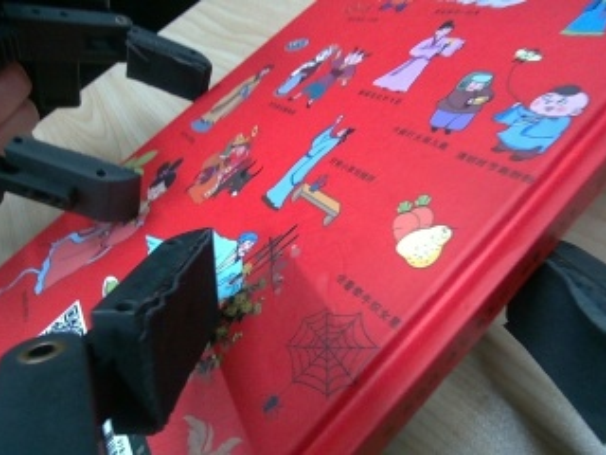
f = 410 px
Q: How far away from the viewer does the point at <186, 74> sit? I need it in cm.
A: 20.4 cm, roughly.
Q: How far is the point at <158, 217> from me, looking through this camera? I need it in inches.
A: I'd estimate 5.7 in.
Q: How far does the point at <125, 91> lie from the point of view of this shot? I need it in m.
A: Maybe 0.325 m.
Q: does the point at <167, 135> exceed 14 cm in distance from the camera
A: yep
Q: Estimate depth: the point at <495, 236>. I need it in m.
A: Close to 0.072 m.
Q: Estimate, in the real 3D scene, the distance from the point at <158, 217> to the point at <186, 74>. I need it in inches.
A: Somewhere around 3.6 in.
